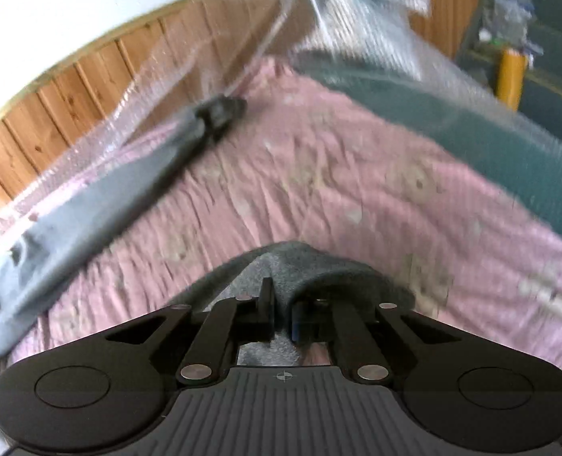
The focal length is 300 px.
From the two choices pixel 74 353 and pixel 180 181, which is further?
pixel 180 181

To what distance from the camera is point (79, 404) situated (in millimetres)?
43

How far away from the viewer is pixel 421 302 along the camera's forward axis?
224 millimetres

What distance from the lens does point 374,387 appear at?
5.3 cm

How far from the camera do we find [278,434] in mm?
43

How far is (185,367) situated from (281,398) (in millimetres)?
24

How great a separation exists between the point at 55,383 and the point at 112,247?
1.168 ft

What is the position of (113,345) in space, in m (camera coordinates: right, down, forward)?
(-0.043, 0.030, 0.064)

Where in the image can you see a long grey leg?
[93,201]

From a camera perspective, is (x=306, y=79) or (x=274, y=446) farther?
(x=306, y=79)

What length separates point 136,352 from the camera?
2.47 inches

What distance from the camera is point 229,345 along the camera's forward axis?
0.243 feet

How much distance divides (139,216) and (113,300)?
0.130m

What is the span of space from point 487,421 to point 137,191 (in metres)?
0.425

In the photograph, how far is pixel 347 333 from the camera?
0.076 metres

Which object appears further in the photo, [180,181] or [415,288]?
[180,181]

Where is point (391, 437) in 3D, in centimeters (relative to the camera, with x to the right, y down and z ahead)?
(1.9, 3.7, 4.0)

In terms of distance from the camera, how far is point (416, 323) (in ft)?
0.263
